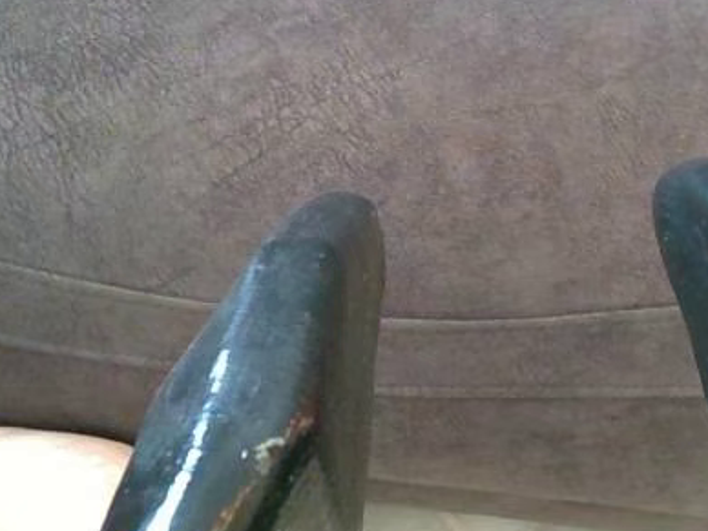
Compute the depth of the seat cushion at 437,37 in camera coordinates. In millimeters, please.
287 millimeters
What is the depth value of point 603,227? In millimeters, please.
267 millimeters
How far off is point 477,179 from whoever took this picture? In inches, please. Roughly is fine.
11 inches
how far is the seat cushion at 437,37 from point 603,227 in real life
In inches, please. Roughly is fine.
4 inches
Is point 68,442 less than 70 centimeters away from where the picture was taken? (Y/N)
Y
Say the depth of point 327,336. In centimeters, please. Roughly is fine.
6 centimeters
